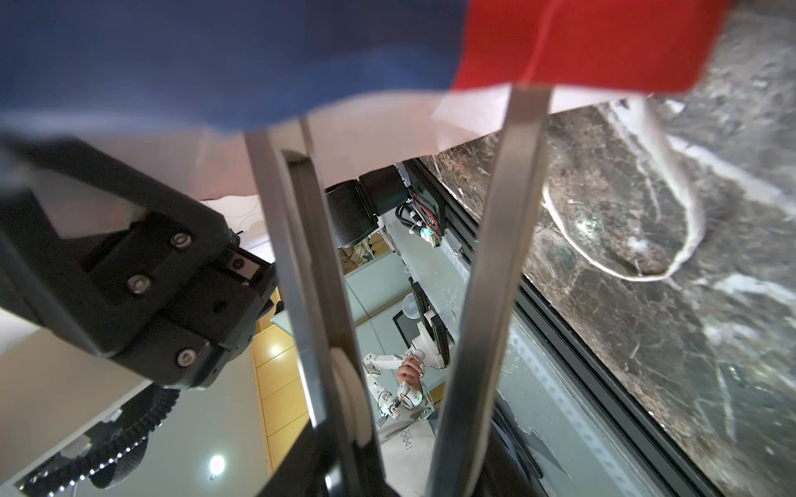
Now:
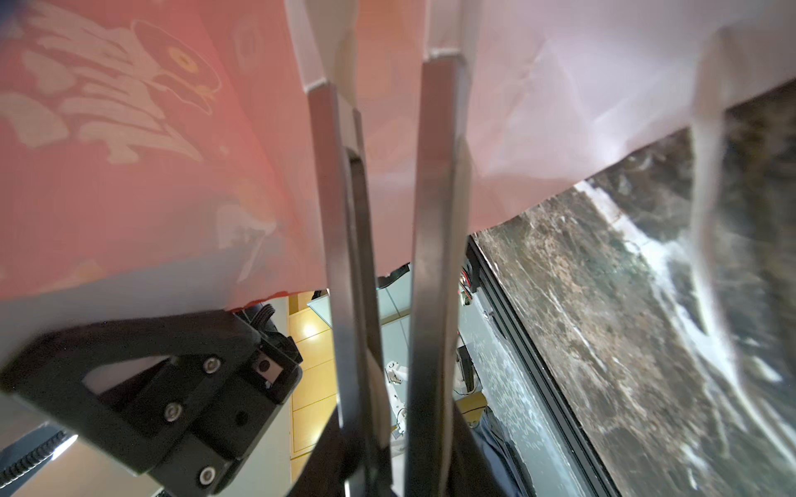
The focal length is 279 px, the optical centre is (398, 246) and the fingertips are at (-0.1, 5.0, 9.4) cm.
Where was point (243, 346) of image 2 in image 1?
[214, 228]
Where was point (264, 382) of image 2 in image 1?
[240, 276]
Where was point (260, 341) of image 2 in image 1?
[230, 242]
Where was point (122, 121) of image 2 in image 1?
out of view
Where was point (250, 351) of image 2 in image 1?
[221, 244]
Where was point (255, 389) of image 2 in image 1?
[232, 279]
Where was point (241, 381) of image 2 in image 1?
[214, 272]
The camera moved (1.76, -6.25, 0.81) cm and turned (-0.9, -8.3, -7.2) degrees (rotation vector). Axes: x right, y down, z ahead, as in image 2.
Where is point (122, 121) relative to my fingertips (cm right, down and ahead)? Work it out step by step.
Match in image 1: out of view, so can't triangulate
Depth by eye ≈ 9.9 cm
Right of the camera ≈ -9.8 cm
Down from the camera ≈ -4.2 cm
From the fingertips = (right, down, depth) - fingertips = (-9.8, -4.2, 9.9) - (-0.1, 5.0, 9.4) = (-9.7, -9.2, 0.5) cm
Is that point where the fingertips would close? no
